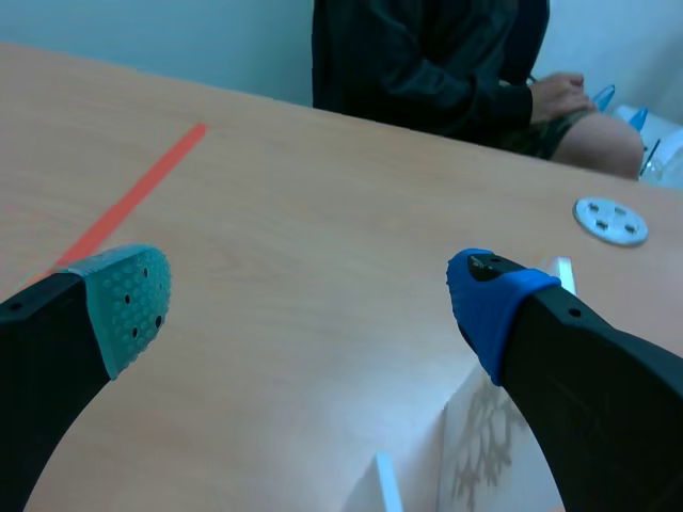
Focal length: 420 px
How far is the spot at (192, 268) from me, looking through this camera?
34.9 cm.
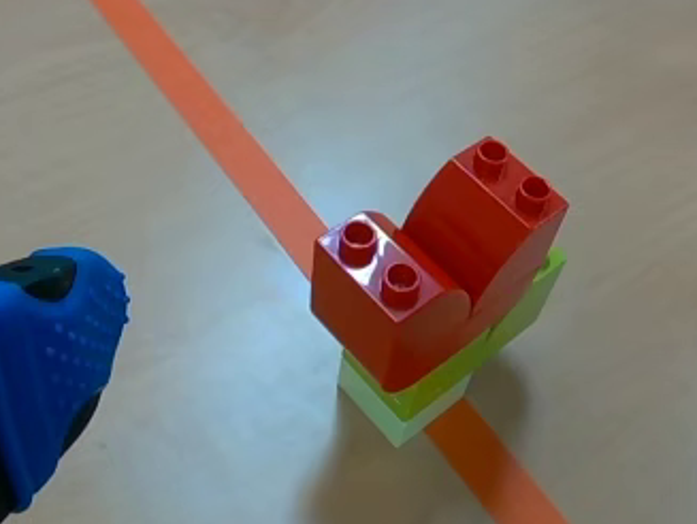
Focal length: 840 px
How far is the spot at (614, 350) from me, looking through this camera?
30.4 cm.
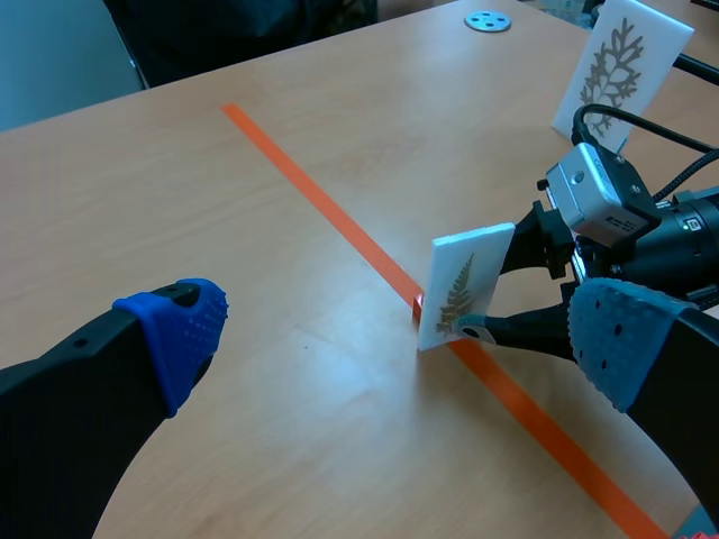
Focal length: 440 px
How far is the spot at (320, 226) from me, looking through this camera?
41.9 cm.
